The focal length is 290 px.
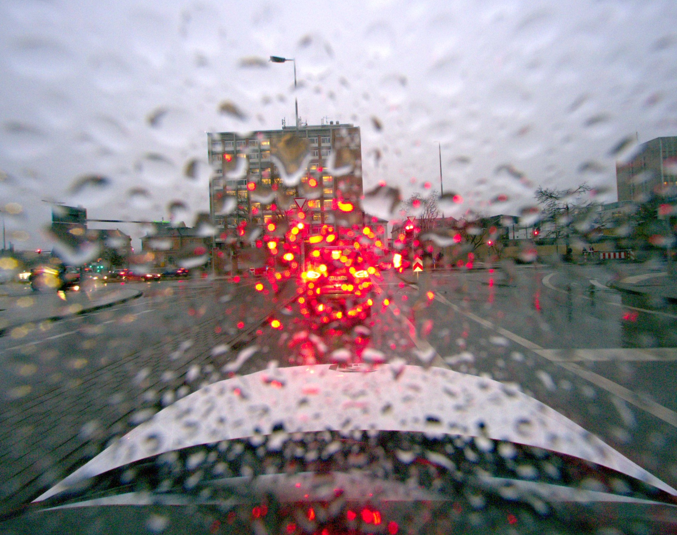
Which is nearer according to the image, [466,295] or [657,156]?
[657,156]

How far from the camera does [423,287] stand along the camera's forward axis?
15.0m

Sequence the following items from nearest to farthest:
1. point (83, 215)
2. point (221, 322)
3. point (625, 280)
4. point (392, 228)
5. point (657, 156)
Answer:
1. point (221, 322)
2. point (657, 156)
3. point (625, 280)
4. point (392, 228)
5. point (83, 215)

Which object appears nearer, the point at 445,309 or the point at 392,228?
the point at 445,309

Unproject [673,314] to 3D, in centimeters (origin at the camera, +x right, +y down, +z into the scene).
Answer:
(772, 105, 644)

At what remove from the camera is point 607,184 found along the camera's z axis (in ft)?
28.6

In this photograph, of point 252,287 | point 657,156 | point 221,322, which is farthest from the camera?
point 252,287

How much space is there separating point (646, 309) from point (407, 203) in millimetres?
12455

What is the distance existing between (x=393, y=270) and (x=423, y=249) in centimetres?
193

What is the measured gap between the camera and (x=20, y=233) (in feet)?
192

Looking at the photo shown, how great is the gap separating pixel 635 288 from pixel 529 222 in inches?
723

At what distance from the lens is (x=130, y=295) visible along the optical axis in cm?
1536

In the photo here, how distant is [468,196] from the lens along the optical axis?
553 inches

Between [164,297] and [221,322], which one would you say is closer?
[221,322]

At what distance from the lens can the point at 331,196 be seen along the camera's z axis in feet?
51.1

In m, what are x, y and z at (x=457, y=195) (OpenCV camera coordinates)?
(7.17, -4.26, 16.98)

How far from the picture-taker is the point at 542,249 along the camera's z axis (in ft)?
182

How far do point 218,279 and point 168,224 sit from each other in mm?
7006

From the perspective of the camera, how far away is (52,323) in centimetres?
900

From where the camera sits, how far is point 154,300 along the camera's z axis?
5671cm

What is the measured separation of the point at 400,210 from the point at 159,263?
179 feet

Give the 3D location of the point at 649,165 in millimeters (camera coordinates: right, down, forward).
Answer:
(9222, -2965, 8094)

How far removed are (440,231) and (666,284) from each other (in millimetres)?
8437
